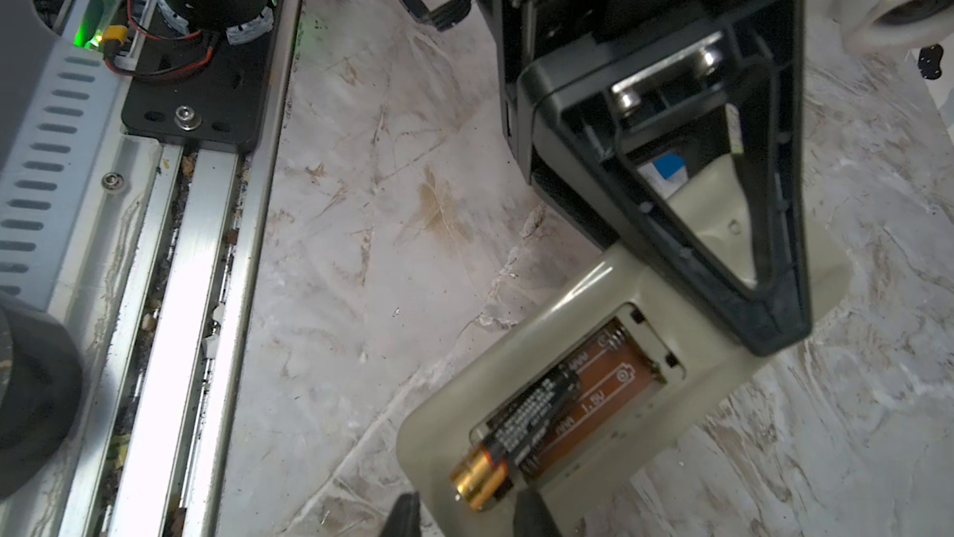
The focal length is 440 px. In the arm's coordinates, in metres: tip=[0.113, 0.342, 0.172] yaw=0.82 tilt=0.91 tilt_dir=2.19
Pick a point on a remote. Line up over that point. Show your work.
Remote: pixel (593, 287)
Where the gripper would land: (437, 506)
Offset right in the picture ≈ 0.036 m
Offset up in the picture ≈ 0.052 m
Picture right, in the arm's axes = (cos(yaw), sin(yaw)) = (cos(0.82), sin(0.82)) = (0.682, 0.731)
Picture up, in the arm's axes = (-sin(yaw), cos(yaw)) = (-0.731, 0.682)
Move = offset right × picture right + offset up × picture up = 0.036 × (0.682, 0.731) + 0.052 × (-0.731, 0.682) = (-0.013, 0.062) m
Target = tip + move = (0.113, 0.342) + (-0.013, 0.062) = (0.100, 0.404) m
Length of the move = √((-0.013)² + 0.062²) = 0.063 m
Already lined up (within 0.02 m)? 0.063 ≥ 0.02, so no
